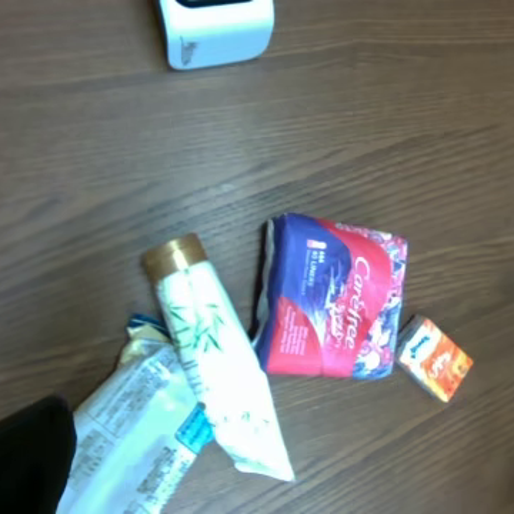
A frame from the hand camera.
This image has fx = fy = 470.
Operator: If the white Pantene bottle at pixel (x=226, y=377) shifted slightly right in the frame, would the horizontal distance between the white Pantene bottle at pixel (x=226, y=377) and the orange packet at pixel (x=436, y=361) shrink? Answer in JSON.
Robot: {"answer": "yes"}
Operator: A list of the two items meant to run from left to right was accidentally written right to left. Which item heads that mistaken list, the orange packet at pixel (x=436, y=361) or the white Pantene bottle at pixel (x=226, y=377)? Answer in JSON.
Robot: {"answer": "the orange packet"}
